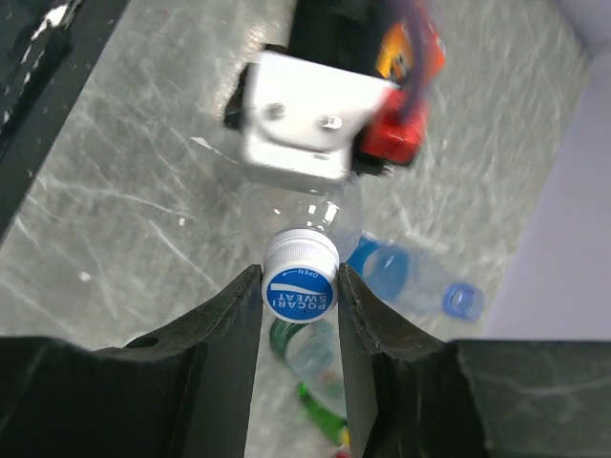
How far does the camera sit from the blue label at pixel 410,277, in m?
0.36
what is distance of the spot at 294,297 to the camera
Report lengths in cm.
12
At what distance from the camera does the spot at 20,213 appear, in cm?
33
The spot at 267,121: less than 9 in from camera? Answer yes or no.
yes
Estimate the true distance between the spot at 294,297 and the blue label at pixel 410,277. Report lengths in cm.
26
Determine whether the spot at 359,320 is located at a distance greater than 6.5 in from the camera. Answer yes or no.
no
